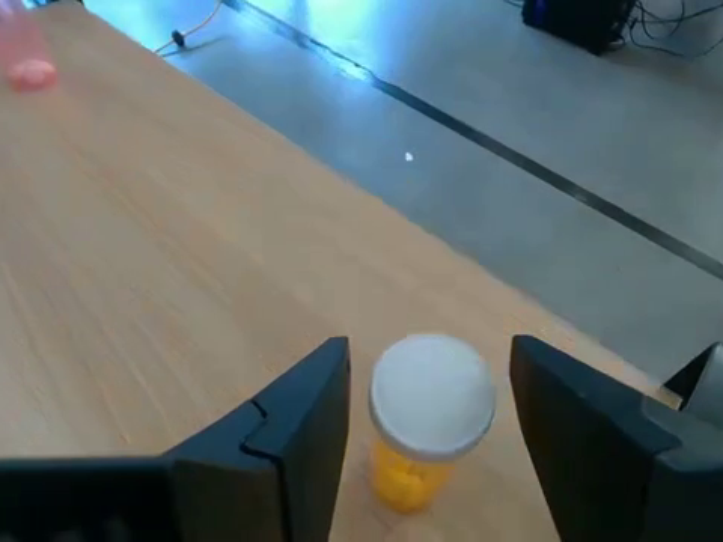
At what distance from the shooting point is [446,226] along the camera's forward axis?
4.857 feet

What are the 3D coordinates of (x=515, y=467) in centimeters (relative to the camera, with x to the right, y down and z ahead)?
(4.8, 6.1, 14.7)

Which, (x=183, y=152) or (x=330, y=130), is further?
(x=330, y=130)

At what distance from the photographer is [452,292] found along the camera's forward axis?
0.610 ft

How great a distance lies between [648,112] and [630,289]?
985mm

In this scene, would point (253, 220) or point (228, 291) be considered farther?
point (253, 220)

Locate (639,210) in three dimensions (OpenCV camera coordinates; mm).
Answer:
(929, -204, 1569)

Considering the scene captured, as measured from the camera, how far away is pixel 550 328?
0.584 feet

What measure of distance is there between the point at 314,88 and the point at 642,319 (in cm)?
140.6

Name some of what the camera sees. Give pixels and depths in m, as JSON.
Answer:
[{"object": "small orange white-capped bottle", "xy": [424, 419], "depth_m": 0.090}]

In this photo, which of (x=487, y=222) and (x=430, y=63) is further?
(x=430, y=63)

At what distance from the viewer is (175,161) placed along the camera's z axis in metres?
0.225

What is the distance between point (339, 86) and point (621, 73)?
4.144ft

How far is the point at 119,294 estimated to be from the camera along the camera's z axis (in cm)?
18.1

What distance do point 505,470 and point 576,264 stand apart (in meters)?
1.399

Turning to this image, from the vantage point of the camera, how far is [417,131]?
5.772 ft

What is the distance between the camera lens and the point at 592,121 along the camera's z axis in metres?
1.865

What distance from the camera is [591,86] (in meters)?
2.017
